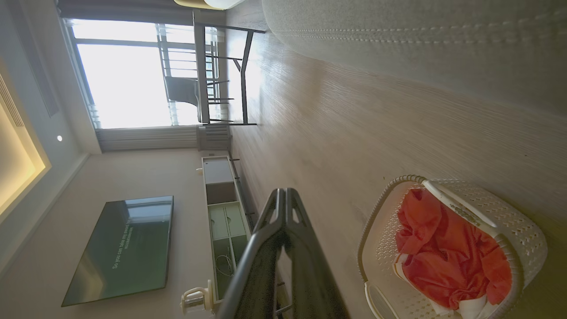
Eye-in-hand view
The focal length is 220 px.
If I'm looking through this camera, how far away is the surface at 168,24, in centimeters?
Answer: 316.4 centimeters.
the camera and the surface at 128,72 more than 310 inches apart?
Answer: No.
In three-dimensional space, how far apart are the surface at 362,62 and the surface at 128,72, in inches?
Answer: 158.3 inches.
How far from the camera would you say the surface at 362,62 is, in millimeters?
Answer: 245 millimeters.
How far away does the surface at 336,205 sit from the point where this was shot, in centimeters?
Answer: 84.3 centimeters.
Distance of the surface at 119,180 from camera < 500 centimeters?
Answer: Yes.
